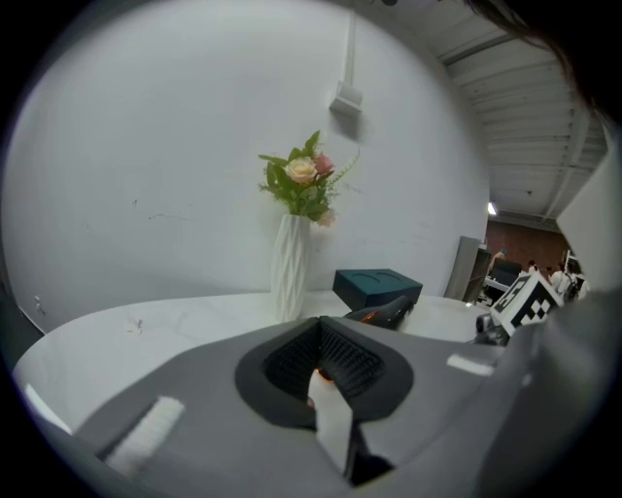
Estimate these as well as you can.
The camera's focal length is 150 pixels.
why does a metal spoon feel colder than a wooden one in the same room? metal conducts heat away from your hand faster than wood does.
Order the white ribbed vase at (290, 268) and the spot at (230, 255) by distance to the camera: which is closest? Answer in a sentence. From the camera's viewpoint, the closer of the white ribbed vase at (290, 268) and the spot at (230, 255) is the white ribbed vase at (290, 268).
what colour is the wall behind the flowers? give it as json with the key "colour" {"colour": "white"}
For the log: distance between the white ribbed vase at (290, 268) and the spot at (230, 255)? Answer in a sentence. The vector from the white ribbed vase at (290, 268) to the spot at (230, 255) has a length of 186 millimetres.
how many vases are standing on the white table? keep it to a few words just one vase
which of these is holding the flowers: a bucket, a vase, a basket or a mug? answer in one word vase
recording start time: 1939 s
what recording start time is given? the recording start time is 1939 s.
